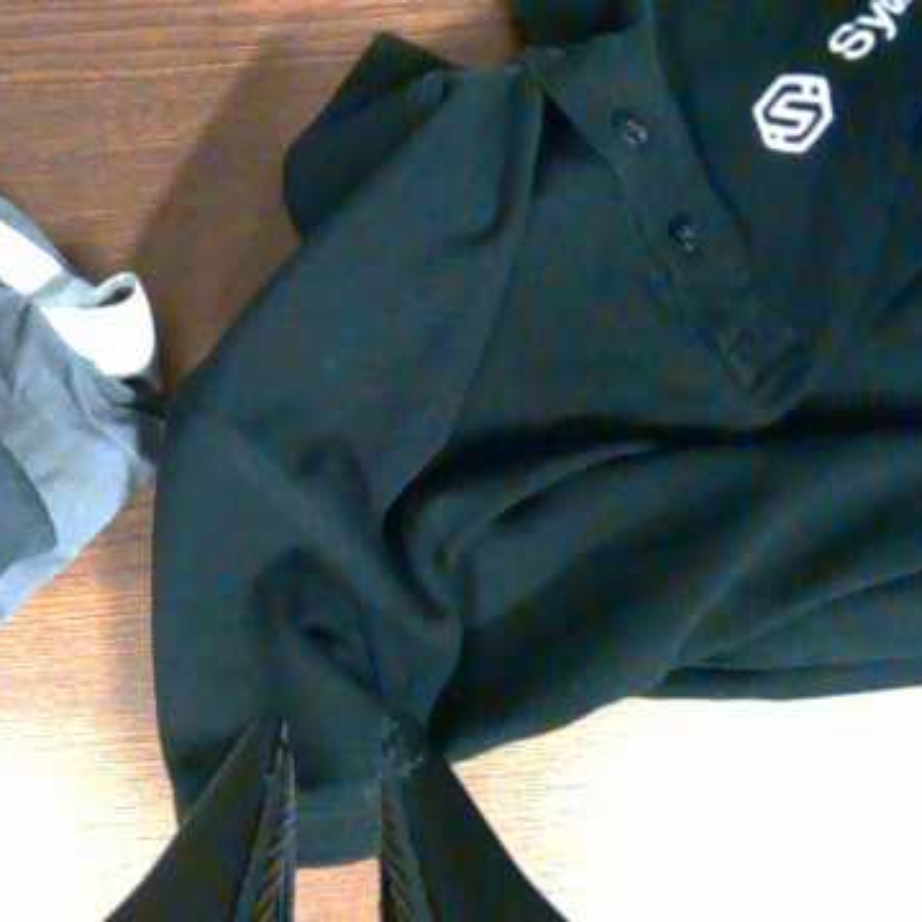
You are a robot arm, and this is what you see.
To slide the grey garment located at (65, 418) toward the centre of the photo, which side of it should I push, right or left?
Left
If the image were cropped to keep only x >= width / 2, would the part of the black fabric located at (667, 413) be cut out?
No
